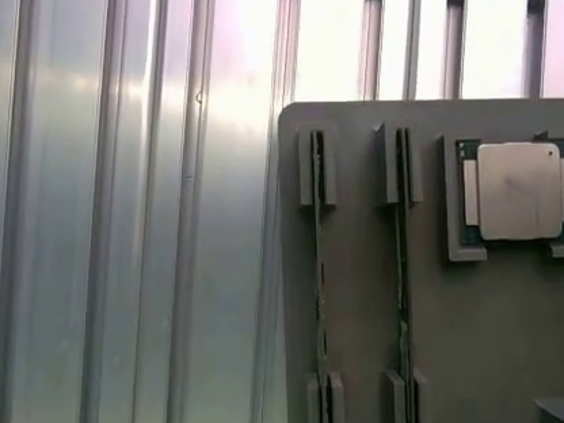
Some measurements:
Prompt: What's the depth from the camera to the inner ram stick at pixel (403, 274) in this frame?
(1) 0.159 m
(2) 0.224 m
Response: (2) 0.224 m

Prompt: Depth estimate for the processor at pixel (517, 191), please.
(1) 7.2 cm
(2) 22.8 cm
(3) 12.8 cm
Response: (2) 22.8 cm

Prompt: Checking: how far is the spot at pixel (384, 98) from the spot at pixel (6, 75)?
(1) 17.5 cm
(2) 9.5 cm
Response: (1) 17.5 cm

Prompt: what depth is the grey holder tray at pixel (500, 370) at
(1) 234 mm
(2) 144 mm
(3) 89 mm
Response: (1) 234 mm

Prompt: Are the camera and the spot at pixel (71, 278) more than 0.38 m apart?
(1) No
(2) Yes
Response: (1) No

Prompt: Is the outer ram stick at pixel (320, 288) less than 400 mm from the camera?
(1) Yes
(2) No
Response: (1) Yes

